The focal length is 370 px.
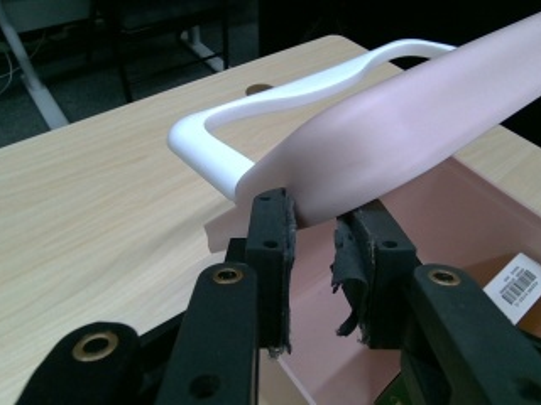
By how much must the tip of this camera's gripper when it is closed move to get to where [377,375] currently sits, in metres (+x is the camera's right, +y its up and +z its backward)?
(0.077, -0.138, -0.190)

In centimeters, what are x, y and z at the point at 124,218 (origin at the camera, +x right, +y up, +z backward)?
(-15.6, -1.7, -39.7)

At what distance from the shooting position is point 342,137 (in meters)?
0.091

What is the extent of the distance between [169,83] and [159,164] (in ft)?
4.490

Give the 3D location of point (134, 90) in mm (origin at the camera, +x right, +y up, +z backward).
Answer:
(-599, 496, -1633)

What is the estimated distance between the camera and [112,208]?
0.406 m

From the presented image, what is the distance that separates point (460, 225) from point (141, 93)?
1.581m

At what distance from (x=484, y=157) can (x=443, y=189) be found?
0.233 metres

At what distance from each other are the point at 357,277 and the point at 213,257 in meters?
0.304

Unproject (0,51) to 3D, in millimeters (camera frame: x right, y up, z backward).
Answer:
(-1247, 701, -1726)

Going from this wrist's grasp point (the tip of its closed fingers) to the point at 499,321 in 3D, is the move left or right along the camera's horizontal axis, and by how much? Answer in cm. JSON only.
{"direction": "right", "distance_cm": 2.3}

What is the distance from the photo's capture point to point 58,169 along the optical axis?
0.440 m

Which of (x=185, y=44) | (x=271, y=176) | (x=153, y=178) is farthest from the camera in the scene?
(x=185, y=44)

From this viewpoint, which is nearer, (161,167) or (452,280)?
(452,280)

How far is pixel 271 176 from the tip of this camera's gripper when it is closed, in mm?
20

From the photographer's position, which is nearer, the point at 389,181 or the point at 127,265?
the point at 389,181

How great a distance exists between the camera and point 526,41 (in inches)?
4.68

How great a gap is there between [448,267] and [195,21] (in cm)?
139.0

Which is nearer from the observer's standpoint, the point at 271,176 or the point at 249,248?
the point at 249,248

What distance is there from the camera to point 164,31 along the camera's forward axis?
4.051 feet

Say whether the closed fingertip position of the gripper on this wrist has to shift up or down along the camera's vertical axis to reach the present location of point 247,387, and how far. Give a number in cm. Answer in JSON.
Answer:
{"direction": "down", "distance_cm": 1.6}

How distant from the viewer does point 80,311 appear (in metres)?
0.329

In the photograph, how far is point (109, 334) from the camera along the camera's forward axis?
2.40 inches

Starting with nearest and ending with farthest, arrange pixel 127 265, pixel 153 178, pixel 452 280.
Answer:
1. pixel 452 280
2. pixel 127 265
3. pixel 153 178

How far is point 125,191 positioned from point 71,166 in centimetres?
8.3

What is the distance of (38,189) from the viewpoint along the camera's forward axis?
41.9cm

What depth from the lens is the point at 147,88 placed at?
165.2 centimetres
